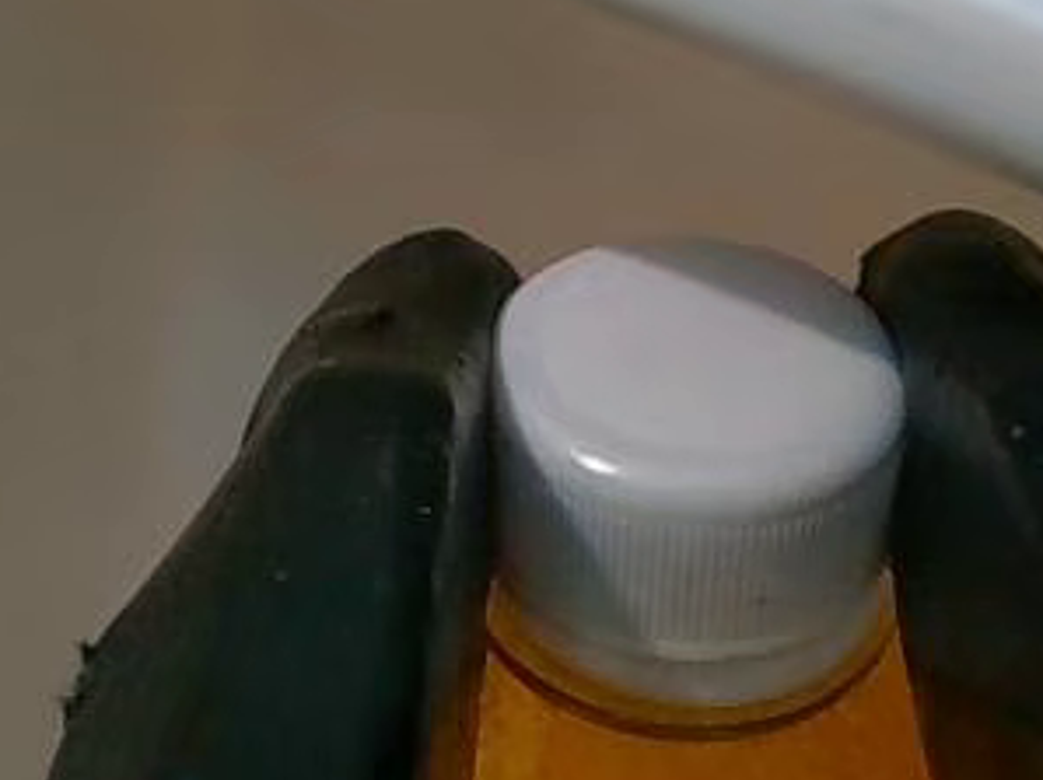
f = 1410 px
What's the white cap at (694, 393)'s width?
22 mm

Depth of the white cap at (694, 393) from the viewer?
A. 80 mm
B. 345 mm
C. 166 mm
A. 80 mm

